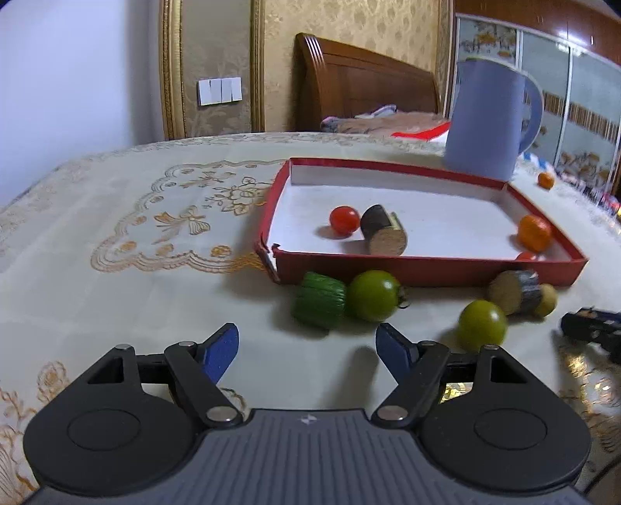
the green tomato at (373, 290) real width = 33 mm
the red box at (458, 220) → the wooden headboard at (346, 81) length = 1240 mm
